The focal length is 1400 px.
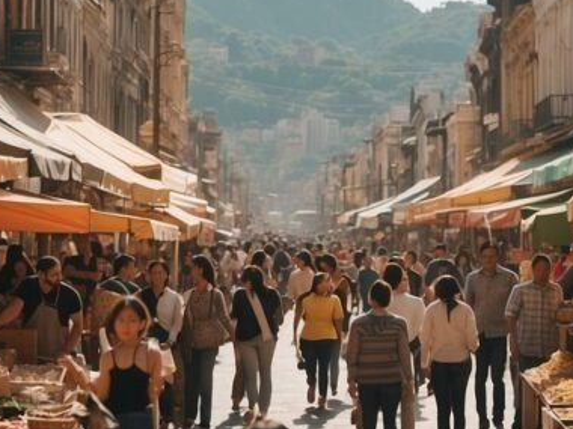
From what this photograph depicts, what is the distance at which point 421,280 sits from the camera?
27680 millimetres

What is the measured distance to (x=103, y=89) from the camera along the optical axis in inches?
1895

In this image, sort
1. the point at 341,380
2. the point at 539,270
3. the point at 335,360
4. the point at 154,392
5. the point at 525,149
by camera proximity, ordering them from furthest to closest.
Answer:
the point at 525,149, the point at 341,380, the point at 335,360, the point at 539,270, the point at 154,392

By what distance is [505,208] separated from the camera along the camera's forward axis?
29.3 metres

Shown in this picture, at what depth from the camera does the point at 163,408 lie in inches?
656

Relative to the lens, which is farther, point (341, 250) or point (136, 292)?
point (341, 250)

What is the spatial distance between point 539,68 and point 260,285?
123 feet

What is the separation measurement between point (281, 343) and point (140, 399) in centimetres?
2362

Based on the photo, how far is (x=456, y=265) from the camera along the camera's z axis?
27228mm

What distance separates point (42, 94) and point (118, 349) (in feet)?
67.3

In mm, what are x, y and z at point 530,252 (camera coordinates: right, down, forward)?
(5649, 873, 32437)

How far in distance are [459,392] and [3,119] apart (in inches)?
303

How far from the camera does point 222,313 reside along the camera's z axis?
1680cm

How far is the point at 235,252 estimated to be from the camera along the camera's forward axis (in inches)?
1836

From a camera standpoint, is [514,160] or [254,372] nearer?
[254,372]

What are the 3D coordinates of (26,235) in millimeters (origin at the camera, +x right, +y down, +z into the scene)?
(-5403, 445, 29326)

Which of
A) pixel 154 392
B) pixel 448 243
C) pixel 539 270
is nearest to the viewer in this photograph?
pixel 154 392

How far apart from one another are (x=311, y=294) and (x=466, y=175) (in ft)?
198

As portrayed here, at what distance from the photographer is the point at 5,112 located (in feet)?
65.7

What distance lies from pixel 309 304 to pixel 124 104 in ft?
126

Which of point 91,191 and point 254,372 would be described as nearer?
point 254,372

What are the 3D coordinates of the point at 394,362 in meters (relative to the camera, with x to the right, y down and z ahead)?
(0.99, 1.36, 12.88)

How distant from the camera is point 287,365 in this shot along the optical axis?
27856 millimetres
